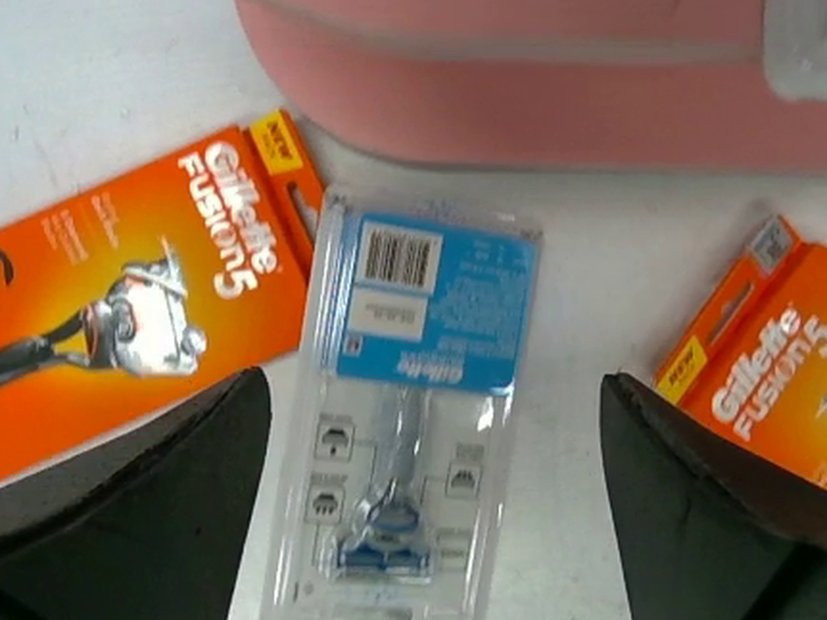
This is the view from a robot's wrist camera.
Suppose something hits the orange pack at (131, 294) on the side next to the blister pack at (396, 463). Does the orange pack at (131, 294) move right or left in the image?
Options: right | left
left
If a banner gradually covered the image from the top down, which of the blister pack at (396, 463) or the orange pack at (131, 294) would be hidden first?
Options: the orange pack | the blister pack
the orange pack
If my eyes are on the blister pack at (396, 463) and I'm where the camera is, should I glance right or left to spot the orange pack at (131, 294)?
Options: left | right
left
